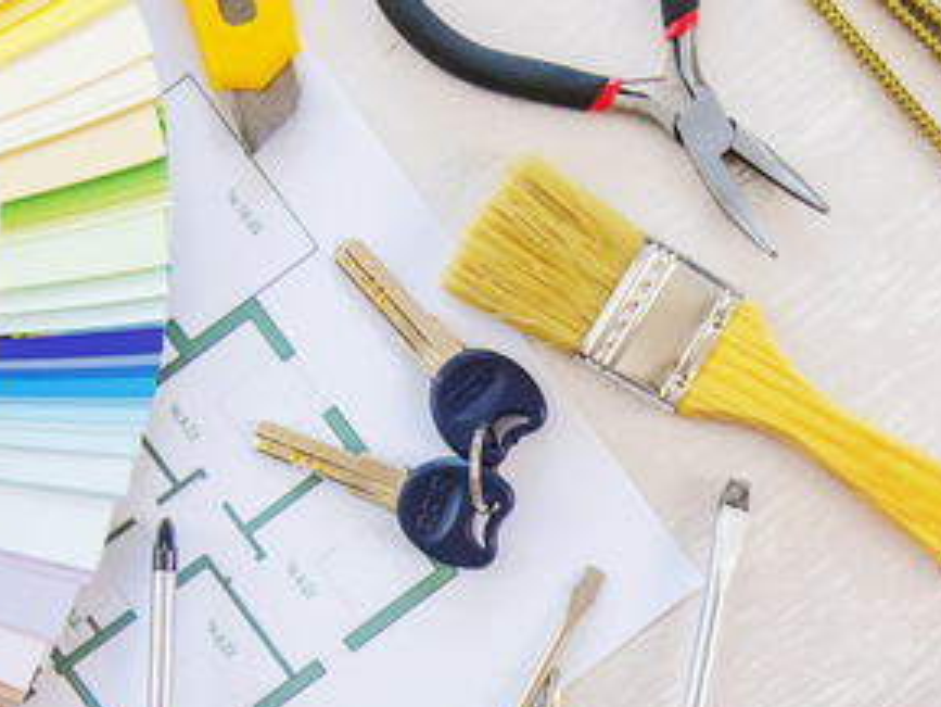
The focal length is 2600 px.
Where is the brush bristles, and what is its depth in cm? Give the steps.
Pixel: (542, 255)
Endpoints: (450, 291), (630, 223)
Size in pixels = √((630 − 450)² + (291 − 223)²) = 192 px
True size ≈ 5.4 cm
Depth = focal length × true size / size in pixels = 2600 × 5.4 / 192 = 73.1 cm
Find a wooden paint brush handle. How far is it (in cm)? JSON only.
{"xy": [880, 467], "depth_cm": 74.0}
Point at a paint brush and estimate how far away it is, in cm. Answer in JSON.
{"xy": [724, 366], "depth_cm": 74.3}
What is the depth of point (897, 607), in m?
0.755
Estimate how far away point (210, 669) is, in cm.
74.7
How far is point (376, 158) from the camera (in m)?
0.754
